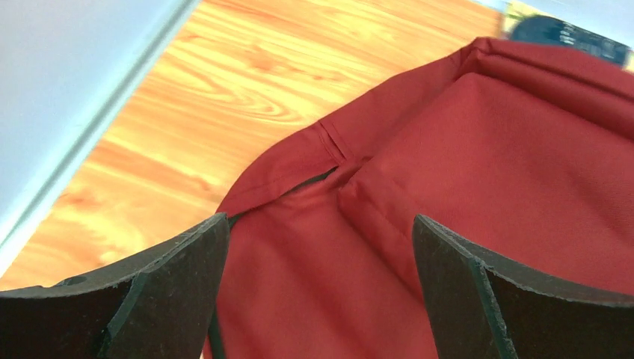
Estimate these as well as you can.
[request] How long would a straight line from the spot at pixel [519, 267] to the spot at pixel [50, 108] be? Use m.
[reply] 0.389 m
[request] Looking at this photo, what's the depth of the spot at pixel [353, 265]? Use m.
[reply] 0.280 m
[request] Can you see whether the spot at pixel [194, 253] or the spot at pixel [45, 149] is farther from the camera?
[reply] the spot at pixel [45, 149]
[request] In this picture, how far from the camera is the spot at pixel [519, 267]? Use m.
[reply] 0.087 m
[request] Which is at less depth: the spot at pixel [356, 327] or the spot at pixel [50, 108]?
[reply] the spot at pixel [356, 327]
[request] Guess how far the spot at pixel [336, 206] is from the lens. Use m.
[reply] 0.311 m
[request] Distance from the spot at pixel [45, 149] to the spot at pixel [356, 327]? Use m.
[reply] 0.327 m
